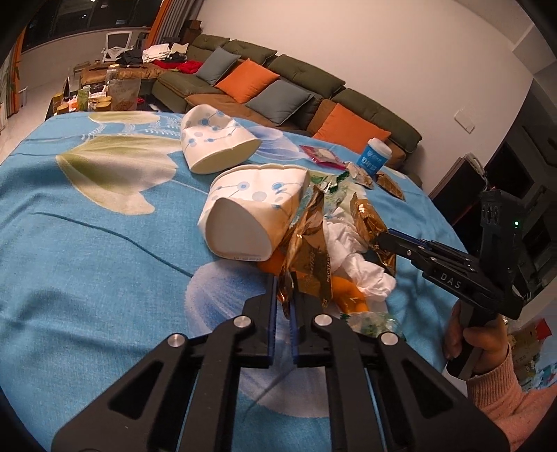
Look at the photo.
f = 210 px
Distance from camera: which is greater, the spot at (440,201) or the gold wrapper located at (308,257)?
the spot at (440,201)
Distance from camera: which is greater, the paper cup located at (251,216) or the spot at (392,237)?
the spot at (392,237)
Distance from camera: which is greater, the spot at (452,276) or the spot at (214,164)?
the spot at (214,164)
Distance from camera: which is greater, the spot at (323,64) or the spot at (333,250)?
the spot at (323,64)
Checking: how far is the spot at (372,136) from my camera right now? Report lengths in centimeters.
115.3 centimetres
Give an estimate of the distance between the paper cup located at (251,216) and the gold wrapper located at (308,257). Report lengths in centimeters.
4.3 centimetres
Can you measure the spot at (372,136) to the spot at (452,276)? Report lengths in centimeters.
124.9 centimetres
